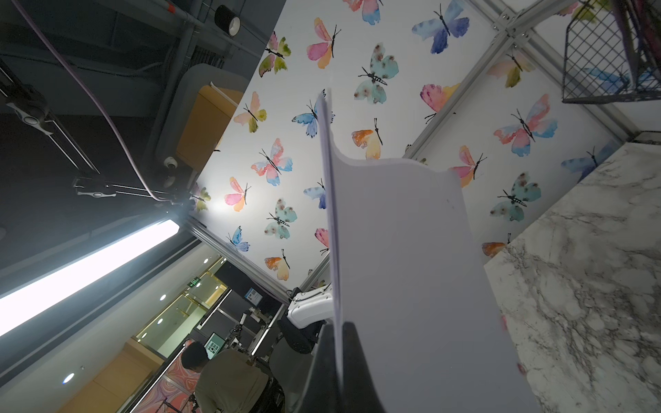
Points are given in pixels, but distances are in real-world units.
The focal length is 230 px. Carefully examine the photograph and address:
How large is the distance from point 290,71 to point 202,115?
1.852m

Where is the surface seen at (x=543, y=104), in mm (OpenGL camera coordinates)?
(571, 256, -625)

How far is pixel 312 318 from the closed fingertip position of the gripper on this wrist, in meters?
0.435

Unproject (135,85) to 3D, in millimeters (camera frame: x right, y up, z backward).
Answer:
(-1711, 966, -2003)

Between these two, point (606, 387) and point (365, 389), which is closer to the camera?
point (365, 389)

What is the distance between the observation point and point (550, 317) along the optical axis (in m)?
0.488

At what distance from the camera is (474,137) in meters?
0.684

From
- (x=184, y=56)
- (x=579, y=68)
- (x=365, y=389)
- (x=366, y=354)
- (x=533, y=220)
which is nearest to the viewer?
(x=365, y=389)

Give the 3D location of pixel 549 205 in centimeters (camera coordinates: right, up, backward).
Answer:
(65.8, -0.1, -70.1)

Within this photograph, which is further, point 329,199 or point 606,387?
point 606,387

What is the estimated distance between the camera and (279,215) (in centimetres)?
85.6

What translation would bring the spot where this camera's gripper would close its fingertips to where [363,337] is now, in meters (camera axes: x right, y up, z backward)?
(0.012, 0.002, 0.004)

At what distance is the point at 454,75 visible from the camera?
643 mm

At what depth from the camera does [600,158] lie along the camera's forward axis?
2.098 feet

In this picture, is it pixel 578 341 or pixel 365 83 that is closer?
pixel 578 341

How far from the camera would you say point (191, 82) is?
6.740ft

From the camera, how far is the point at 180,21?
1.834 meters

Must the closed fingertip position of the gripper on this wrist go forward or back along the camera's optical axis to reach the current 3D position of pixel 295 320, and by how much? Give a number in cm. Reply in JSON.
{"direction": "forward", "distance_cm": 41.5}

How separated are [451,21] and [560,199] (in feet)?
1.761

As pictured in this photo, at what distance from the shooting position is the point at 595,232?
512 mm

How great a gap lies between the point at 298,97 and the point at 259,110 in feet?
0.460

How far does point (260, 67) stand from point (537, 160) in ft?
2.863

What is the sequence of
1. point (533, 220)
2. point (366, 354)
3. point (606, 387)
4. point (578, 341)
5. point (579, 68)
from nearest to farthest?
point (366, 354)
point (606, 387)
point (578, 341)
point (579, 68)
point (533, 220)

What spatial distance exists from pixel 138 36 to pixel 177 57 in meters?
0.555

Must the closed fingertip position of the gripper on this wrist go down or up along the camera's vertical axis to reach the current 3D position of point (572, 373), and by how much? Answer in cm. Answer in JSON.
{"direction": "down", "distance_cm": 22.7}

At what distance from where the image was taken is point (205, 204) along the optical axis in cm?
86.9

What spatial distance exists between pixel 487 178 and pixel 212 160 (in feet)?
3.011
